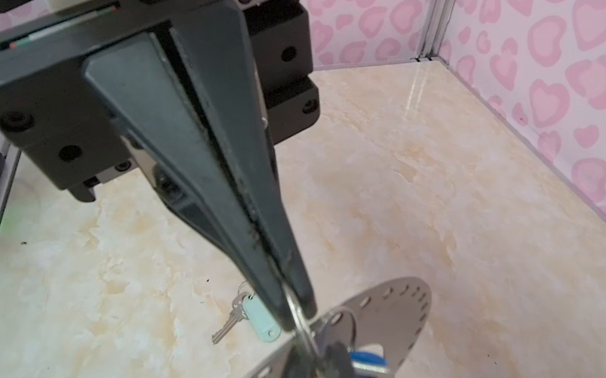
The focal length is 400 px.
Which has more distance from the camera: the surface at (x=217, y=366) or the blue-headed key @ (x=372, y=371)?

The surface at (x=217, y=366) lies farther out.

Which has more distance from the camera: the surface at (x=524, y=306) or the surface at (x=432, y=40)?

The surface at (x=432, y=40) lies farther out.

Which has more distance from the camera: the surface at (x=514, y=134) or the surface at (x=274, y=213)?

The surface at (x=514, y=134) lies farther out.

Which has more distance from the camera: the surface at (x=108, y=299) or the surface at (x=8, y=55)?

The surface at (x=108, y=299) lies farther out.

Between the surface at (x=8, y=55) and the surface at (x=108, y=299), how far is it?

Somewhere around 341 mm.

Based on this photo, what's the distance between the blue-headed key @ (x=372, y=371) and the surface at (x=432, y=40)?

~812 mm

